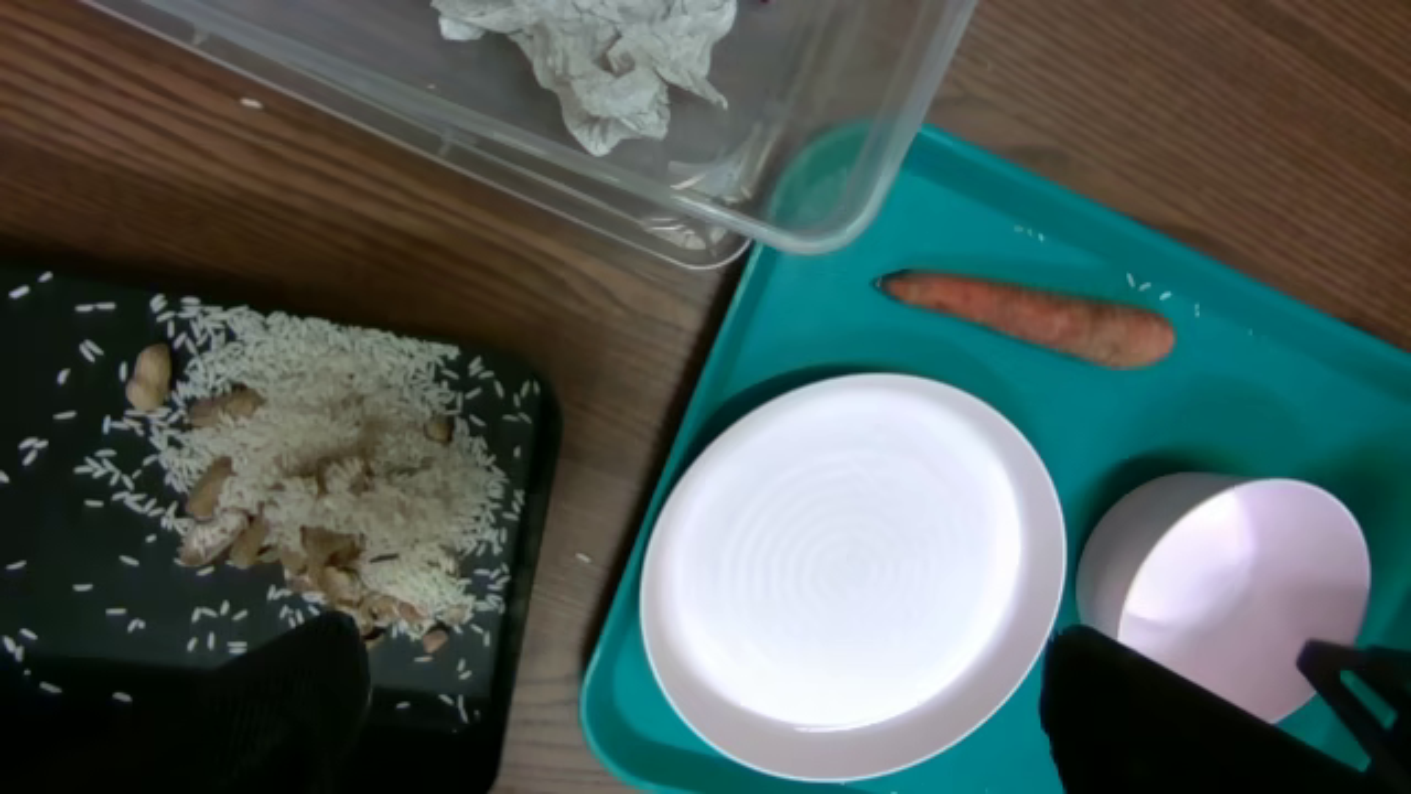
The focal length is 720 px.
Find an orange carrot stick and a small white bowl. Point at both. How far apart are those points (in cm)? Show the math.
Orange carrot stick: at (1114, 334), depth ≈ 28.7 cm
Small white bowl: at (1226, 565), depth ≈ 34.4 cm
Difference across the image ≈ 13.8 cm
Depth difference = 34.4 - 28.7 = 5.7 cm
Distance = sqrt(difference across the image^2 + depth difference^2) = sqrt(13.8^2 + 5.7^2) = 14.9 cm
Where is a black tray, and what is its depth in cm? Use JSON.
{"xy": [67, 537], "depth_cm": 26.7}
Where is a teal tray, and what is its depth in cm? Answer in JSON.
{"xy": [1275, 398], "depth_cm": 33.6}
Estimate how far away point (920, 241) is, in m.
0.29
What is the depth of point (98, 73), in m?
0.24
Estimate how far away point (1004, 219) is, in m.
0.30
